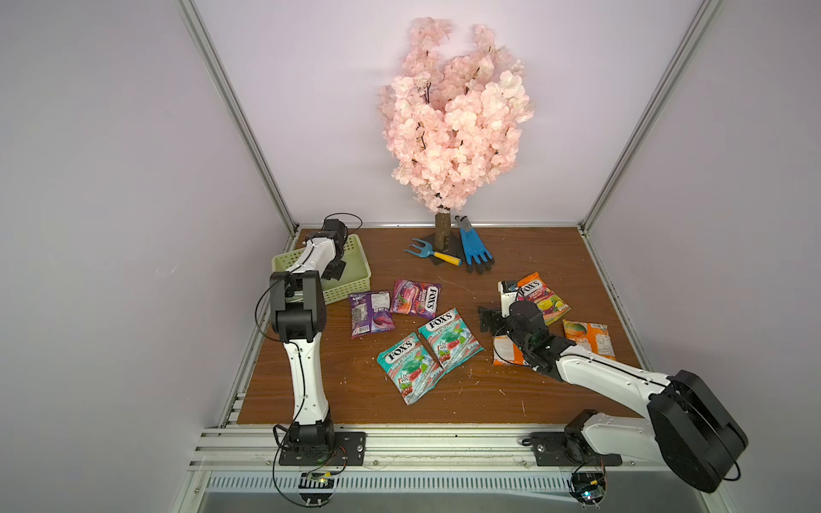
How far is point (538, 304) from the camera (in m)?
0.983
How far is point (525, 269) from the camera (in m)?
1.108
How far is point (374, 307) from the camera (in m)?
0.968
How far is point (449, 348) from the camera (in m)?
0.894
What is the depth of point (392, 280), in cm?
106.4
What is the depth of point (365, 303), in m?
0.986
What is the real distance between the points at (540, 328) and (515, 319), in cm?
5.5
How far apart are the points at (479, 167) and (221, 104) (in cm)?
74.0
